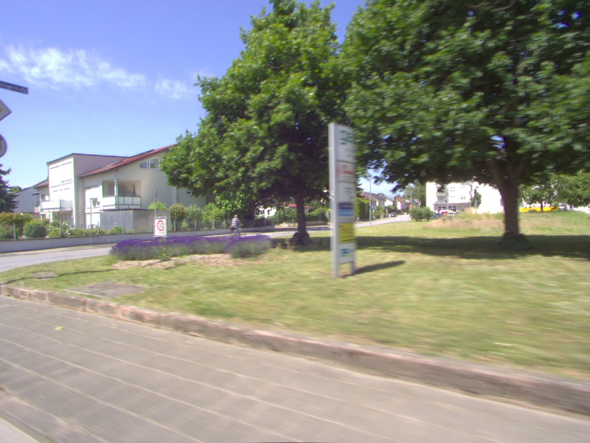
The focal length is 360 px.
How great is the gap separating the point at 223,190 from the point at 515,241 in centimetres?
1100

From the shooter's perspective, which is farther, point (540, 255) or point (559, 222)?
point (559, 222)

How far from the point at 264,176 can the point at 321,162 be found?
2.81 metres

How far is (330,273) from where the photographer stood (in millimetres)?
8017

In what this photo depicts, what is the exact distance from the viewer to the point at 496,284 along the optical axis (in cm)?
610

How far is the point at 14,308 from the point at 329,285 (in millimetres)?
5505

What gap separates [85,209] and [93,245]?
21.9 meters

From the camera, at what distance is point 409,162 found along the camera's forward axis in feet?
31.9

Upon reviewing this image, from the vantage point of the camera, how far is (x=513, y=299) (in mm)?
4753

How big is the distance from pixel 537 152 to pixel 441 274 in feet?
17.8

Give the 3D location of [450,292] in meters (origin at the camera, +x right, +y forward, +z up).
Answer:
(2.24, 5.26, -0.98)

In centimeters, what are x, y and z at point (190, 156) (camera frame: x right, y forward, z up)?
(-446, 1541, 266)

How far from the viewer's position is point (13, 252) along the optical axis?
756 inches

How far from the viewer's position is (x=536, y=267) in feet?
26.8

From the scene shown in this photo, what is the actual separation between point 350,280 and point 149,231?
2576cm

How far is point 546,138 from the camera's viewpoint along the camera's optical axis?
8.30m

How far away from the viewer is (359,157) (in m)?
11.3

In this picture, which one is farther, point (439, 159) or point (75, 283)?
point (439, 159)

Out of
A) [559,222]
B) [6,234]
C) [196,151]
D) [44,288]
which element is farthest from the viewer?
[559,222]

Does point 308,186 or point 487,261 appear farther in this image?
point 308,186

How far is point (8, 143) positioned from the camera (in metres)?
7.81

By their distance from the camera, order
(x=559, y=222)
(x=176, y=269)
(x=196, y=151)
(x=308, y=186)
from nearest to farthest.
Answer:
(x=176, y=269)
(x=196, y=151)
(x=308, y=186)
(x=559, y=222)

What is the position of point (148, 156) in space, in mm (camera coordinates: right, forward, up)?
(-15889, 38911, 6701)
